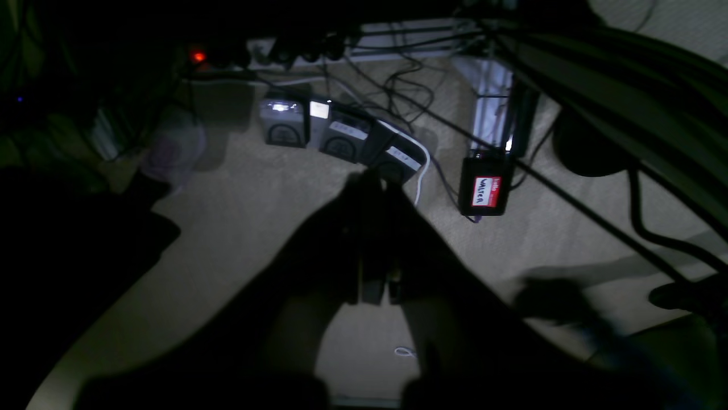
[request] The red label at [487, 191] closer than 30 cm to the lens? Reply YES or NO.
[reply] NO
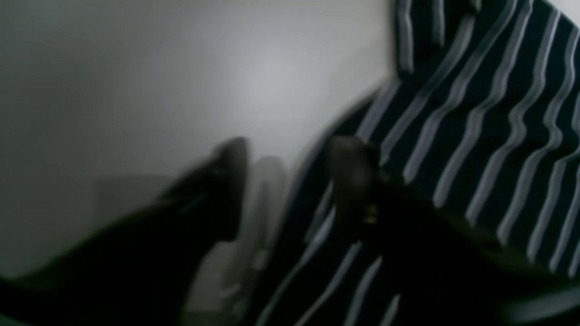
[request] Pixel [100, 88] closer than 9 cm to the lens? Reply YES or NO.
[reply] NO
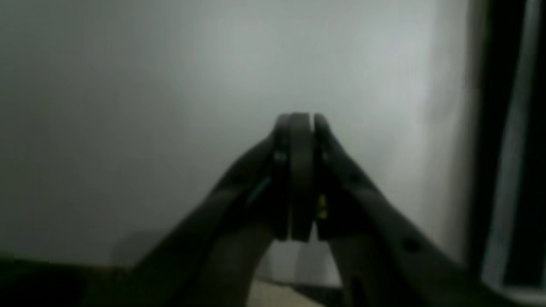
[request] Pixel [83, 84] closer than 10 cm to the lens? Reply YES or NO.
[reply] NO
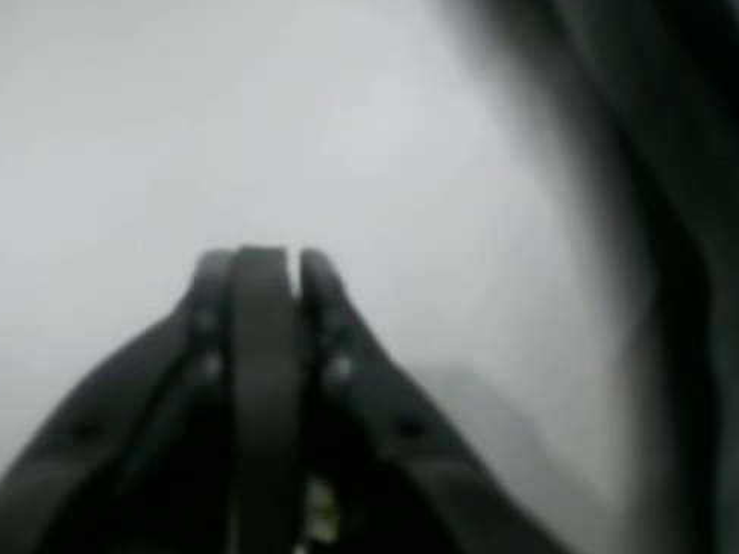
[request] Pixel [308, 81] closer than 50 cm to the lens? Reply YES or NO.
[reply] YES
